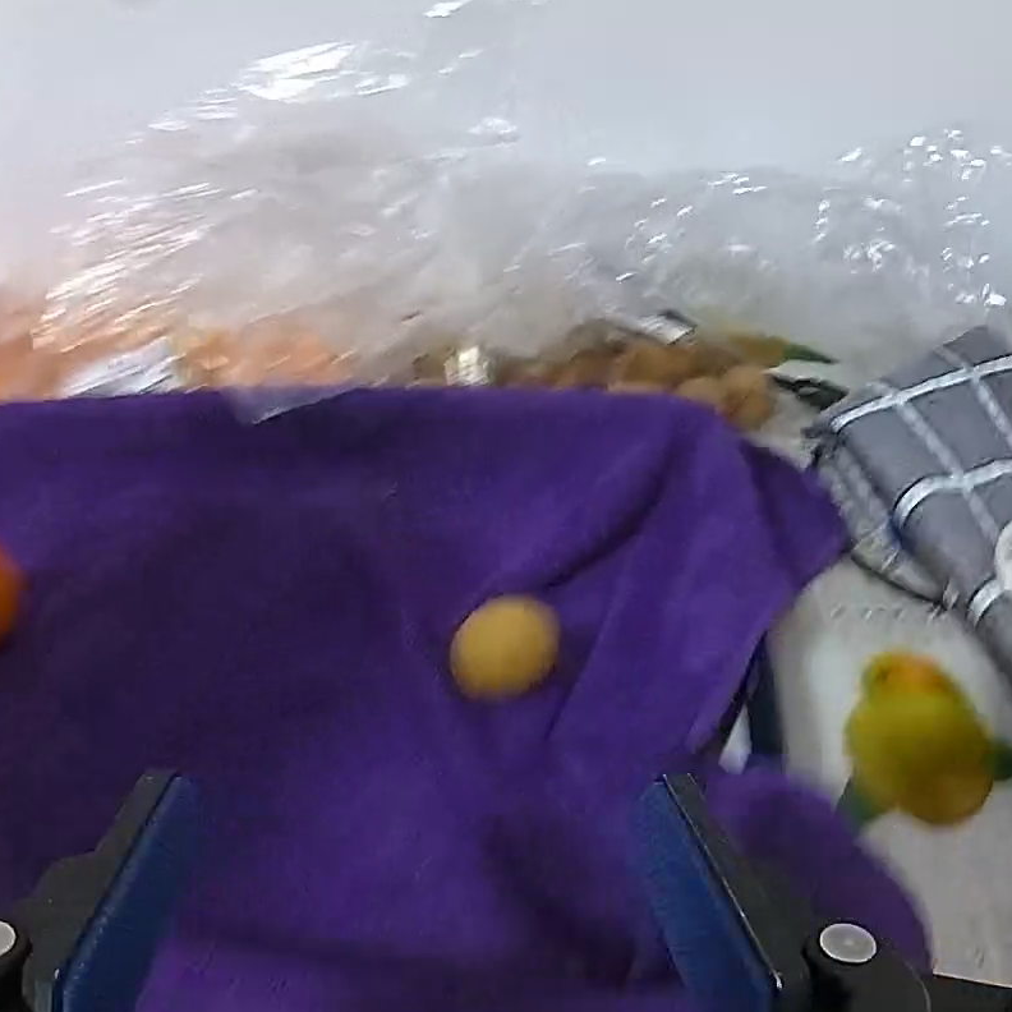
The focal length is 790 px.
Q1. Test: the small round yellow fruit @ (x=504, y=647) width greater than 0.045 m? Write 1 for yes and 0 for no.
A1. 0

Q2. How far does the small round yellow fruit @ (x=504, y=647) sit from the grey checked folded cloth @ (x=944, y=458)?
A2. Approx. 0.168 m

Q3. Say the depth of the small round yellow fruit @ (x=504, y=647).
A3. Approx. 0.203 m

